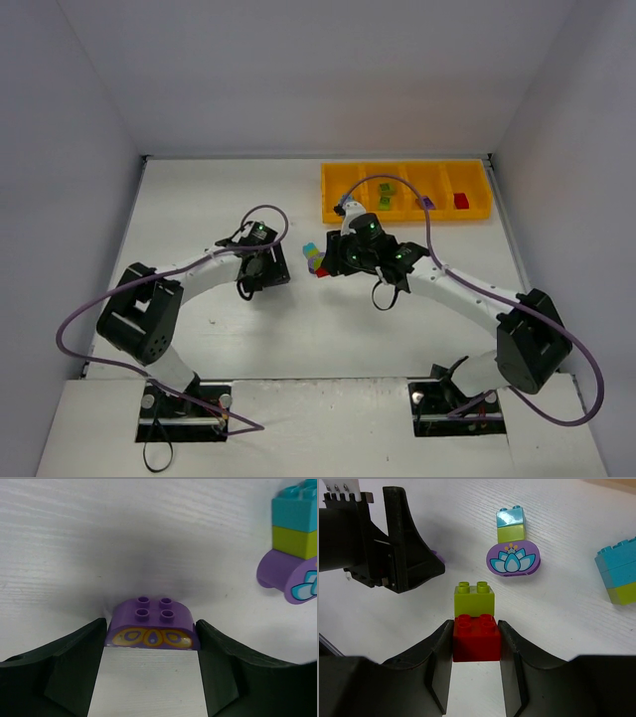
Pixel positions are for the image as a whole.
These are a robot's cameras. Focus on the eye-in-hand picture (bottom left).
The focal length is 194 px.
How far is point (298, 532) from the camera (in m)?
0.127
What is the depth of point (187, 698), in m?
0.227
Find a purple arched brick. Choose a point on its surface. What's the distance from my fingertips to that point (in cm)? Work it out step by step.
Where the fingertips would meet: at (149, 623), depth ≈ 14.9 cm
Purple arched brick: at (152, 620), depth ≈ 12.2 cm
Forward = object depth − fingertip depth = 12.2 − 14.9 = -2.7 cm
Right of the fingertips ≈ 0.3 cm
Down from the fingertips ≈ -0.5 cm
Total distance = √(forward² + right² + down²) = √((-2.7)² + 0.3² + (-0.5)²) = 2.8 cm
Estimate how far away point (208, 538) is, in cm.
13.8
